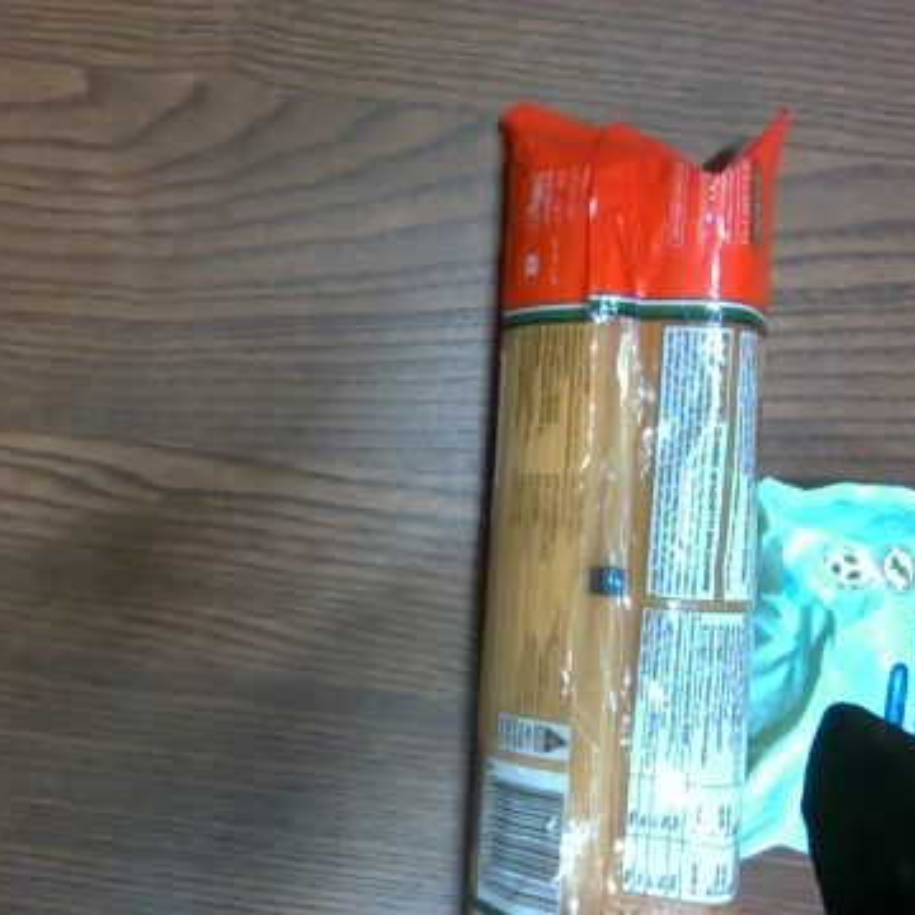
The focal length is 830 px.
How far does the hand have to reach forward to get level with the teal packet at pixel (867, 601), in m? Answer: 0.129
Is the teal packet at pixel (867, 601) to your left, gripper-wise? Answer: no
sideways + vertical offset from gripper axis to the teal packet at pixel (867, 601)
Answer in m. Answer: right 0.150, then down 0.072
